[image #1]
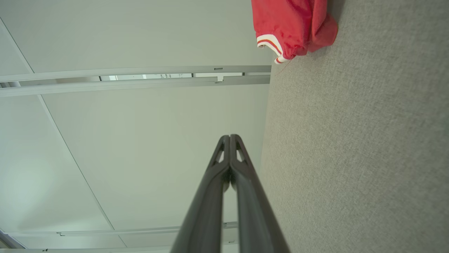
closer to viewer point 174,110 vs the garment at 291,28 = garment at 291,28
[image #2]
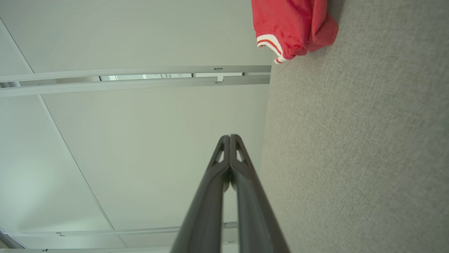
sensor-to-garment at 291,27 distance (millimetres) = 197
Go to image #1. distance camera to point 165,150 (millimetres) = 869
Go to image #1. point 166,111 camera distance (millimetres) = 768
